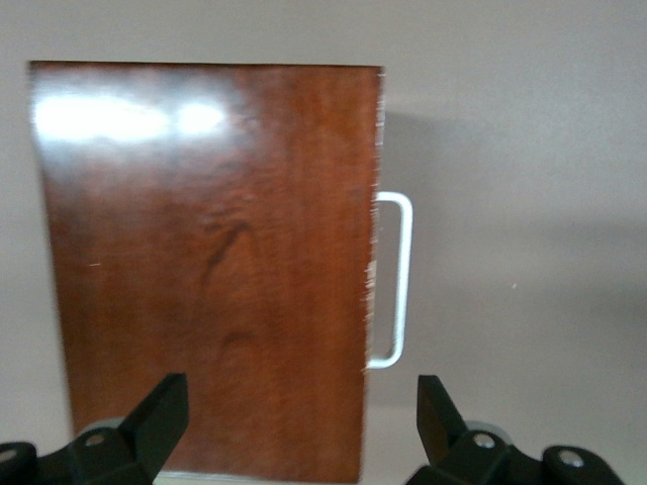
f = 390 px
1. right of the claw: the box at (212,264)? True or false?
false
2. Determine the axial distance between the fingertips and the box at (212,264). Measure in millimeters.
Roughly 142mm ahead of the tips.
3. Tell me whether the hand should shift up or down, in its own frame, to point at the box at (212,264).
Go up.
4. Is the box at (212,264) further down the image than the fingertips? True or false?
False.
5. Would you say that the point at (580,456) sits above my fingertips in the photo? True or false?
False.
